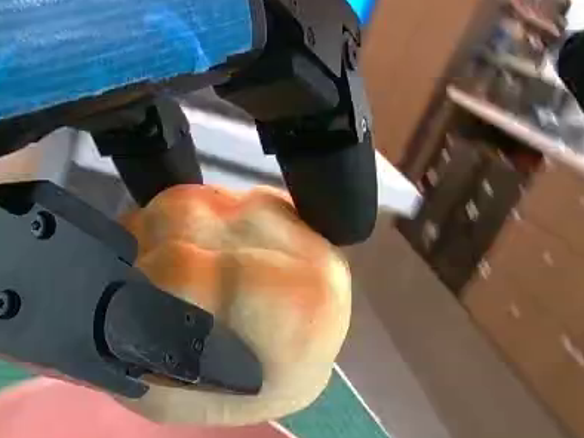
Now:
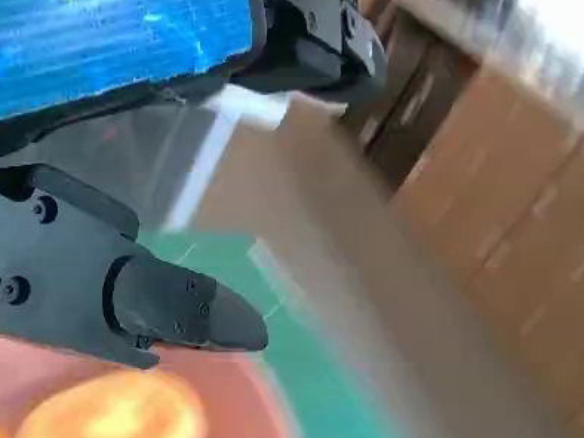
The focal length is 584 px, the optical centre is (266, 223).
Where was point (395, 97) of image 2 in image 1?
[453, 194]
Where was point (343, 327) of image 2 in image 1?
[421, 436]
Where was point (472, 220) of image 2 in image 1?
[549, 317]
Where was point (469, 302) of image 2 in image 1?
[556, 406]
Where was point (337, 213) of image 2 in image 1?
[405, 314]
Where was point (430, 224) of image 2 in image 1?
[505, 323]
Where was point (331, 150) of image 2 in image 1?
[395, 250]
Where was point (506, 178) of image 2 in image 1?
[582, 272]
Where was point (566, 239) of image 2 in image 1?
out of view
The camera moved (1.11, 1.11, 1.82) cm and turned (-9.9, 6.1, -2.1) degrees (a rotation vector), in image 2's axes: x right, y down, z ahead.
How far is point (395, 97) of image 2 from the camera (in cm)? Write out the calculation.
Match in image 1: (453, 194)
Lens distortion: small
Corrected for the turn = (453, 194) rotated by (9.9, -6.1, 2.1) degrees = (392, 99)
Parallax in x = 392 − 395 = -3 px, too small to triangulate
Depth ≈ 303.8 cm
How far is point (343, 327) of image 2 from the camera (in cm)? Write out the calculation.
Match in image 1: (421, 436)
Lens distortion: small
Corrected for the turn = (421, 436) rotated by (9.9, -6.1, 2.1) degrees = (345, 328)
Parallax in x = 345 − 343 = 2 px, too small to triangulate
Depth ≈ 181.6 cm
